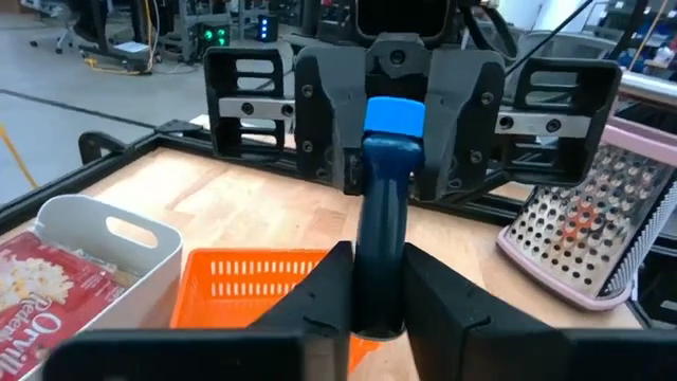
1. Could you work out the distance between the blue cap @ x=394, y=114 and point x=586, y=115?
about 4.0 in
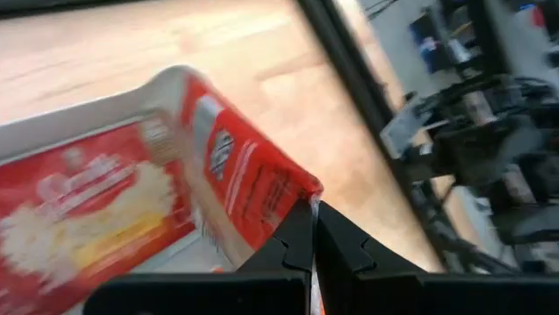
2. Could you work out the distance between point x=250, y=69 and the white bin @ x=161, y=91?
about 5.9 in
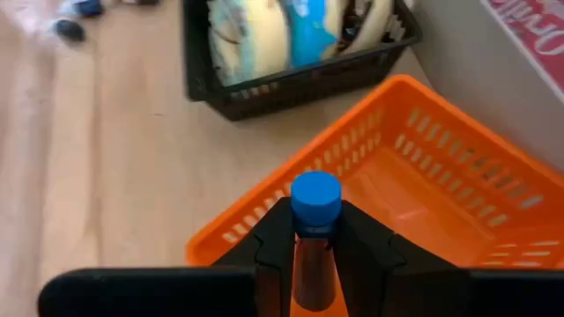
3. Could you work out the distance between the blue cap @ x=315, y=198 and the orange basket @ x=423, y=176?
about 5.0 in
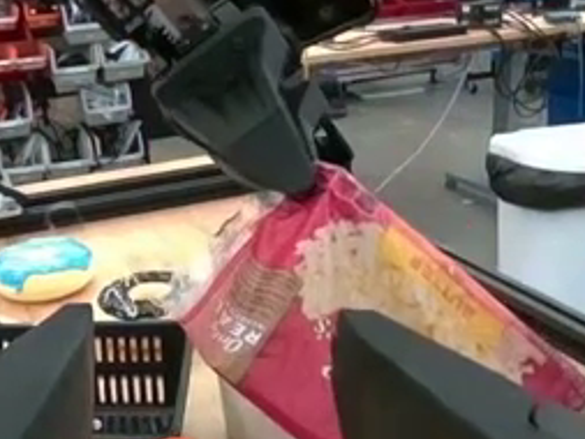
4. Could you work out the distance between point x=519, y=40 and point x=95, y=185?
about 83.8 in
